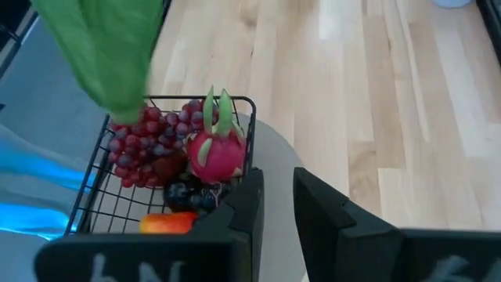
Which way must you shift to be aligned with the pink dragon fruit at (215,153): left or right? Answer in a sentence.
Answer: From the hand's current position, the pink dragon fruit at (215,153) is to the left.
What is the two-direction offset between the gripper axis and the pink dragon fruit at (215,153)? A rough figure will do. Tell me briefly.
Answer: Move 6 centimeters to the left and 8 centimeters down.
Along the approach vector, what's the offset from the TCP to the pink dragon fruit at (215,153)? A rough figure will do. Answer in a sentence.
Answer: Along the tool axis, the pink dragon fruit at (215,153) sits beyond the tool tip by 22 centimeters.
